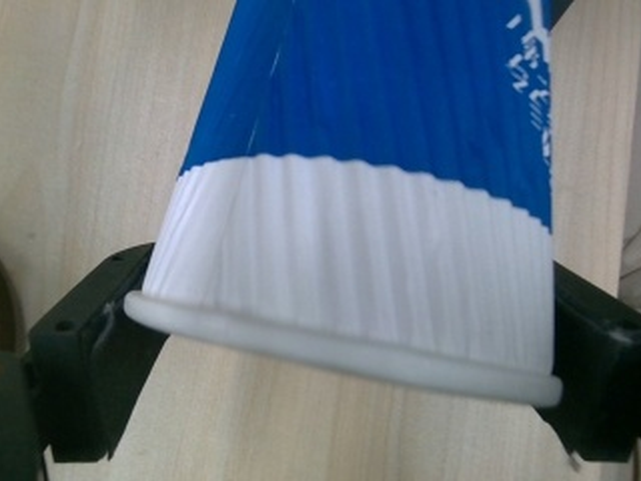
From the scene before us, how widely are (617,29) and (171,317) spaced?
0.219 m

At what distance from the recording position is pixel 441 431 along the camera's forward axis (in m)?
0.173

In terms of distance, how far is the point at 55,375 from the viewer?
61mm

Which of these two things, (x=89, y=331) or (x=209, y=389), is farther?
(x=209, y=389)

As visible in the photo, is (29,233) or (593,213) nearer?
(29,233)

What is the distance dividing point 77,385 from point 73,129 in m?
0.132

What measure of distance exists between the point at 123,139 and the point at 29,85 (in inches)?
1.67

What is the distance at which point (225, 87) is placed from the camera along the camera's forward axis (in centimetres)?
5.9

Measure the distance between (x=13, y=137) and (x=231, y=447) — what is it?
0.146 m

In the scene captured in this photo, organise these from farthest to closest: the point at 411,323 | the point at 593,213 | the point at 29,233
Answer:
the point at 593,213
the point at 29,233
the point at 411,323

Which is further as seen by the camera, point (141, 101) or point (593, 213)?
point (593, 213)

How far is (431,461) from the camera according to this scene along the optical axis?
0.563 ft

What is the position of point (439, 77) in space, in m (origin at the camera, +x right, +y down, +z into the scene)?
(0.015, -0.021, 0.059)

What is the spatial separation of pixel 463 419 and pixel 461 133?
146 millimetres

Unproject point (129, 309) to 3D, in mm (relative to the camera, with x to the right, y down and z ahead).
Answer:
(-31, 11, 69)

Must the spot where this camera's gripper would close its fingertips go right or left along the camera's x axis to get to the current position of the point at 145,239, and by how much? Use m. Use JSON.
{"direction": "left", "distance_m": 0.067}

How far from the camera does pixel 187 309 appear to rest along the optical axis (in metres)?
0.060

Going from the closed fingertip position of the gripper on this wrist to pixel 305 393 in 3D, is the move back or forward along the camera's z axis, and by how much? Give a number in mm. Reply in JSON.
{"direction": "forward", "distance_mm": 53}

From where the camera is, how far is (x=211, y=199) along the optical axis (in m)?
0.059

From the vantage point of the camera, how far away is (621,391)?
69 mm

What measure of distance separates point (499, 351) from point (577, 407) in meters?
0.021

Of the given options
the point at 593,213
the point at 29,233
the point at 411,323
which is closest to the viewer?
the point at 411,323

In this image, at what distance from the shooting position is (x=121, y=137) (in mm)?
162

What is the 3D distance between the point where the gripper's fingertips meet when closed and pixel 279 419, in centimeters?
8.1

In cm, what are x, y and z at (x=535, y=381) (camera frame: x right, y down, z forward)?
(3.2, 2.1, 6.7)

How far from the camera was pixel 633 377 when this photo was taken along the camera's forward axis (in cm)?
6.8

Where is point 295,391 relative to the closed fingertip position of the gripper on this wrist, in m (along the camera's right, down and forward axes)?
(-0.009, 0.050, 0.052)
